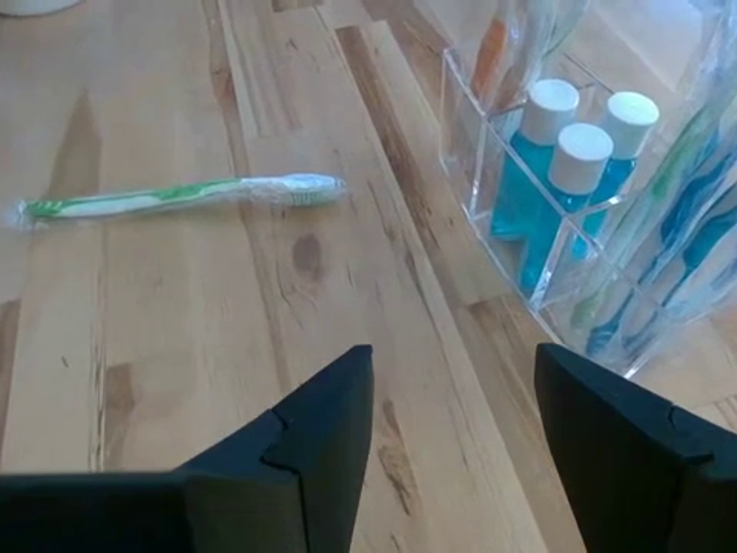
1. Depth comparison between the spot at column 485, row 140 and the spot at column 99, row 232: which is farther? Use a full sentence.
Of the spot at column 485, row 140 and the spot at column 99, row 232, the more distant from the viewpoint is the spot at column 99, row 232.
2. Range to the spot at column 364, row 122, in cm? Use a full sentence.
The depth of the spot at column 364, row 122 is 34.8 cm.
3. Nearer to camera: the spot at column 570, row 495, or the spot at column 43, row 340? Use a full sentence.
In this photo, of the spot at column 570, row 495 and the spot at column 43, row 340, the one closer to the camera is the spot at column 570, row 495.
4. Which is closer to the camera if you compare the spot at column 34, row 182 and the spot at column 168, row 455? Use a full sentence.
Looking at the spot at column 34, row 182 and the spot at column 168, row 455, what sits nearer the lens is the spot at column 168, row 455.
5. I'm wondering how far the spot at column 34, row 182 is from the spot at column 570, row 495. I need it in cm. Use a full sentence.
The distance separating the spot at column 570, row 495 and the spot at column 34, row 182 is roughly 36.5 cm.
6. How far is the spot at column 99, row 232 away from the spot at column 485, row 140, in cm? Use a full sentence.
The distance separating the spot at column 99, row 232 and the spot at column 485, row 140 is roughly 23.0 cm.
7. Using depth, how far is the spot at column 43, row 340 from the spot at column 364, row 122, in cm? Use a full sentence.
The 3D distance between the spot at column 43, row 340 and the spot at column 364, row 122 comes to 23.0 cm.
